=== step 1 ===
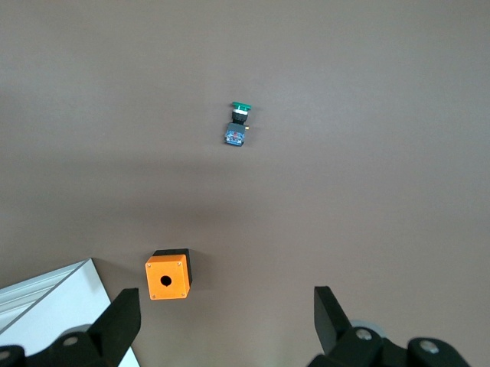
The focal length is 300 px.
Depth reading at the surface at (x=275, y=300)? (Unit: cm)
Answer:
64.1
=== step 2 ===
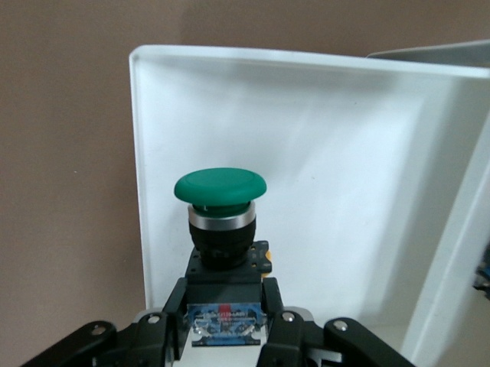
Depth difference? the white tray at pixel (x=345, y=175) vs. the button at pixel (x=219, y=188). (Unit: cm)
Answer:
13.0
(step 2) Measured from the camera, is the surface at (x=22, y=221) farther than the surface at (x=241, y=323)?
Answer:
yes
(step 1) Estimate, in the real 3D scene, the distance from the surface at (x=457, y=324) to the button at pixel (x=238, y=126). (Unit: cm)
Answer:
63.6
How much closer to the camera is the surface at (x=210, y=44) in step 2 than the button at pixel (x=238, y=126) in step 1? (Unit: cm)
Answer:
28.9
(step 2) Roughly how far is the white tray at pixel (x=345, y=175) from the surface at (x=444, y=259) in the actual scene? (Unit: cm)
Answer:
9.4
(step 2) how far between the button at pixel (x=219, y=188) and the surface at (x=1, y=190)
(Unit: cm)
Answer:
27.1
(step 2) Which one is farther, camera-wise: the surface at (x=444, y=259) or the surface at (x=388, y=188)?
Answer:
surface at (x=388, y=188)
